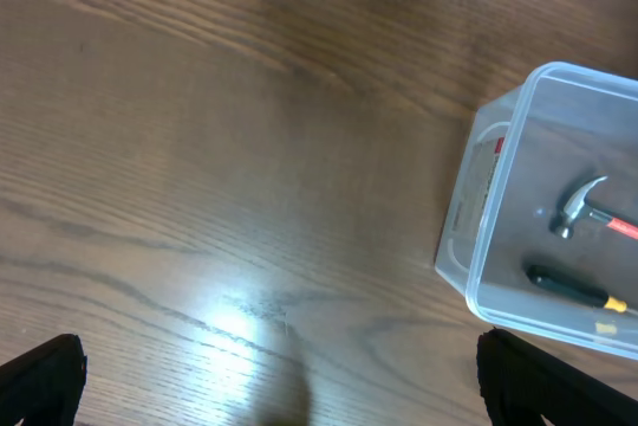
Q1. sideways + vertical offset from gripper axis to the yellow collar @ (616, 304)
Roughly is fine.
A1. 0.31 m right, 0.17 m down

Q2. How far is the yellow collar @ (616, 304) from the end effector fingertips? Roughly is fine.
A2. 0.42 m

